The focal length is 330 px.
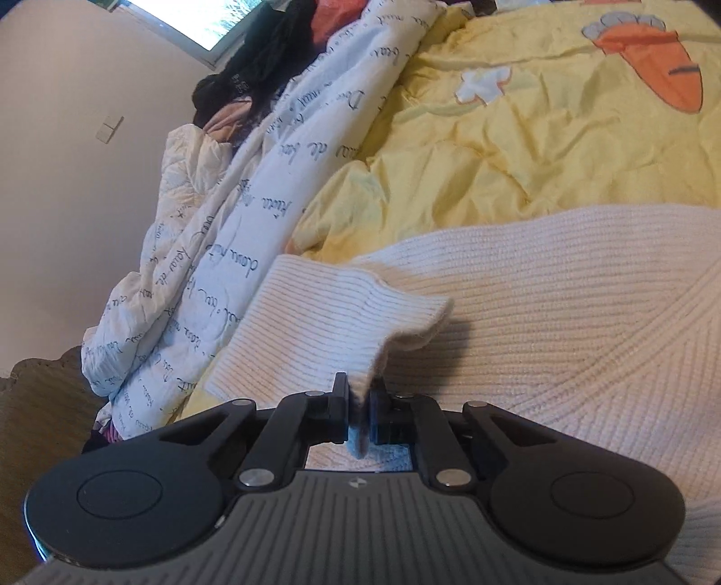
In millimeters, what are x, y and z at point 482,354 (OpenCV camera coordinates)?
(61, 26, 149)

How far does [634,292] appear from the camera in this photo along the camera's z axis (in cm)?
11.0

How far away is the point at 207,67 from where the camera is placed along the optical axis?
53.72 inches

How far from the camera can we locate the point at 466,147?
21.2cm

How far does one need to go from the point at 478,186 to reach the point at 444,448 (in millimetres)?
179

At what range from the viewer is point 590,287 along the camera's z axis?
0.413 feet

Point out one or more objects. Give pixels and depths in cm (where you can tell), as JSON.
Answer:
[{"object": "white sweater", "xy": [563, 315], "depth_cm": 13.0}, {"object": "orange carrot", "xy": [663, 68]}]

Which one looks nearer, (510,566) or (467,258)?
(510,566)

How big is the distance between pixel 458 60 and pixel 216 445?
15.15 inches

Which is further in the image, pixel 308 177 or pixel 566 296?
pixel 308 177

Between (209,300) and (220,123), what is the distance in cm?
49.5

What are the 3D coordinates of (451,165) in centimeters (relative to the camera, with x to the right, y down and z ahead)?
(6.6, -9.2, 20.9)

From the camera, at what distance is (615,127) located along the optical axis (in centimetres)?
13.7

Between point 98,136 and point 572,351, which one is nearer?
point 572,351

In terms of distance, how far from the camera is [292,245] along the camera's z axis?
329mm

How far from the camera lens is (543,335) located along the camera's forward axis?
0.134 m

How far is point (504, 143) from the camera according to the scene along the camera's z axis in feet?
0.640

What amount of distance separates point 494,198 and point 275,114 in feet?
1.217
